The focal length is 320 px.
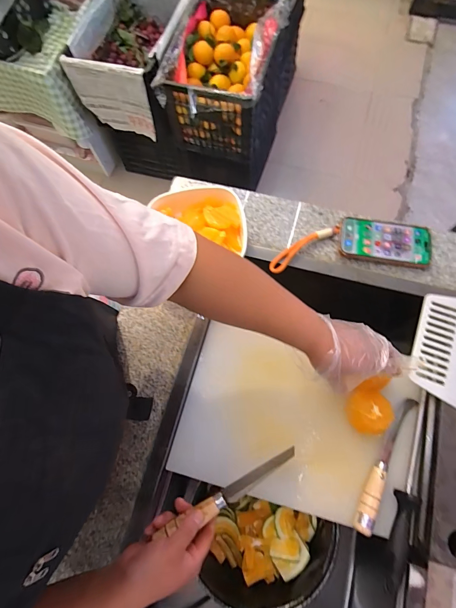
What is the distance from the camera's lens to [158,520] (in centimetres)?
39.8

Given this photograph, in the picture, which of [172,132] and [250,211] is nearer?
[250,211]

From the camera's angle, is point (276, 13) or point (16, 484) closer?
point (16, 484)

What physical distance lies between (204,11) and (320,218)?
51.14 inches

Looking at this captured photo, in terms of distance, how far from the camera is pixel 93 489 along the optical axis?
276 mm

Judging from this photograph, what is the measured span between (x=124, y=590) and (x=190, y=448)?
0.576ft

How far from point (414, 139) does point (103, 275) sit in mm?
1929

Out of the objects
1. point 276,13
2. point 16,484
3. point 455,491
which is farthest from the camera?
point 276,13

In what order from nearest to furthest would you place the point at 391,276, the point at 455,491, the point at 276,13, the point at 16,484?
the point at 16,484, the point at 455,491, the point at 391,276, the point at 276,13

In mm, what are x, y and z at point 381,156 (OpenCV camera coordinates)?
(780, -746, 1631)

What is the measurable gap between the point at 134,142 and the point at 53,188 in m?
1.402

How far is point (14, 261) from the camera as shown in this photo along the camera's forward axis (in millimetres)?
196

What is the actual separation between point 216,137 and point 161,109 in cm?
22.3

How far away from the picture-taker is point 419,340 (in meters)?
0.494

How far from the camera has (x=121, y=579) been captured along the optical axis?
33.8cm

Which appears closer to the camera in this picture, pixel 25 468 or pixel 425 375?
pixel 25 468

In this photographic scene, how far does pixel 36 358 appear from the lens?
8.41 inches

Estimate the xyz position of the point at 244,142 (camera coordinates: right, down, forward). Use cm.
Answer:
(6.4, -60.4, 120.7)

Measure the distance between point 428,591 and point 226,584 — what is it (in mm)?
294

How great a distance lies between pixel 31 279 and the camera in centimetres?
21.0

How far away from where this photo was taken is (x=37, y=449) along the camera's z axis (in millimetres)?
211

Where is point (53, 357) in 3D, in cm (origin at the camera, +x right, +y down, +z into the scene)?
(-12.2, 3.8, 22.5)

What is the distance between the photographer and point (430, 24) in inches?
77.58
